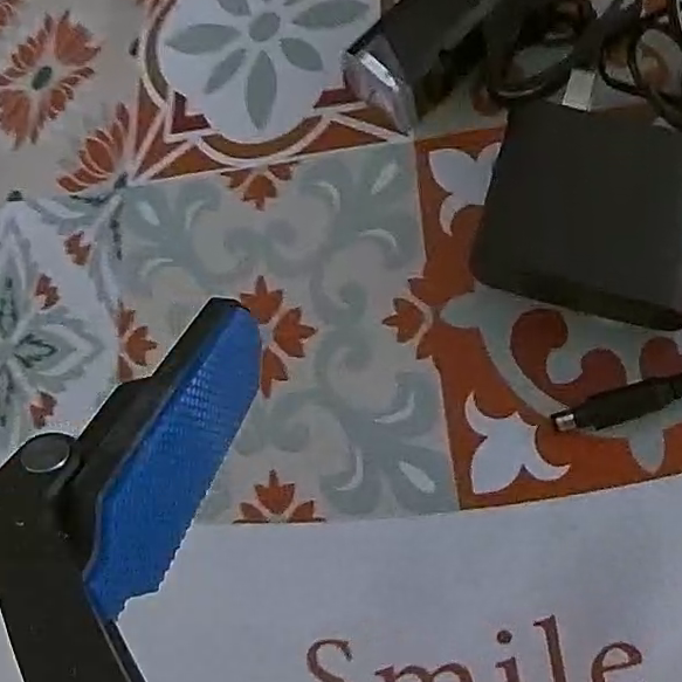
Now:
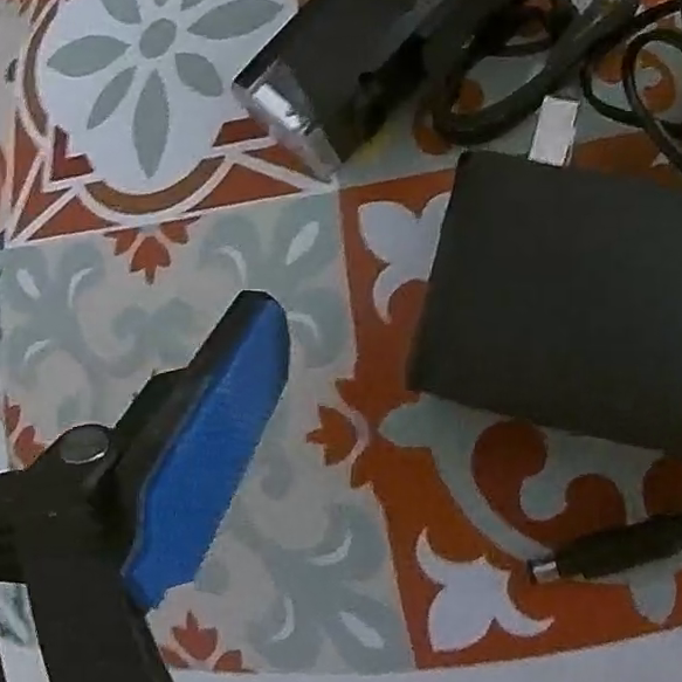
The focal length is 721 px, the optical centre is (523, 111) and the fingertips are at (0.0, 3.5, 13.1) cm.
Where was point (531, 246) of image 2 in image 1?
[559, 180]
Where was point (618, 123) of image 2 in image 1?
[625, 94]
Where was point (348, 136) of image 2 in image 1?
[425, 99]
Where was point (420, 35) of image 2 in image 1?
[481, 27]
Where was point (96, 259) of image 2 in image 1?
[211, 193]
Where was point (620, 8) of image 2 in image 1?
[628, 12]
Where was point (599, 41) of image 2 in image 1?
[612, 36]
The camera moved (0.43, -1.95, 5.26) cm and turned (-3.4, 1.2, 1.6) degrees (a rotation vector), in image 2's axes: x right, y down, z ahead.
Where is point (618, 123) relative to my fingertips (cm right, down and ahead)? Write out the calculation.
In image 1: (625, 94)
Lens distortion: small
Without the rotation = (625, 94) rotated by (3.4, -1.2, -1.6) degrees = (609, 49)
Parallax in y = 49 − 123 = -74 px
Pixels from centre = 49 − 111 = -62 px
Depth = (focal length × move down − pixels from centre × move ahead) / parallax = (721 × (-1.95) − (-62) × 5.26) / (-74) = (-1405.95 − (-326.12)) / (-74) = -1079.83 / (-74) = 14.6 cm
Right of the camera = (x − centre x) × depth / focal length = (618 − 523) × 14.6 / 721 = 1.9 cm
Down from the camera = (y − centre y) × depth / focal length = (123 − 111) × 14.6 / 721 = 0.2 cm
From the fingertips = (right, down, depth) − fingertips = (1.9, 0.2, 14.6) − (0.0, 3.5, 13.1) = (1.9, -3.3, 1.5) cm
Between the fingers? no
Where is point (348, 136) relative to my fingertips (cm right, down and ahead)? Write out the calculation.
In image 1: (425, 99)
Lens distortion: small
Without the rotation = (425, 99) rotated by (3.4, -1.2, -1.6) degrees = (408, 59)
Parallax in y = 59 − 136 = -77 px
Pixels from centre = 59 − 111 = -52 px
Depth = (focal length × move down − pixels from centre × move ahead) / parallax = (721 × (-1.95) − (-52) × 5.26) / (-77) = (-1405.95 − (-273.52)) / (-77) = -1132.43 / (-77) = 14.7 cm
Right of the camera = (x − centre x) × depth / focal length = (348 − 523) × 14.7 / 721 = -3.6 cm
Down from the camera = (y − centre y) × depth / focal length = (136 − 111) × 14.7 / 721 = 0.5 cm
From the fingertips = (right, down, depth) − fingertips = (-3.6, 0.5, 14.7) − (0.0, 3.5, 13.1) = (-3.6, -3.0, 1.6) cm
Between the fingers? no
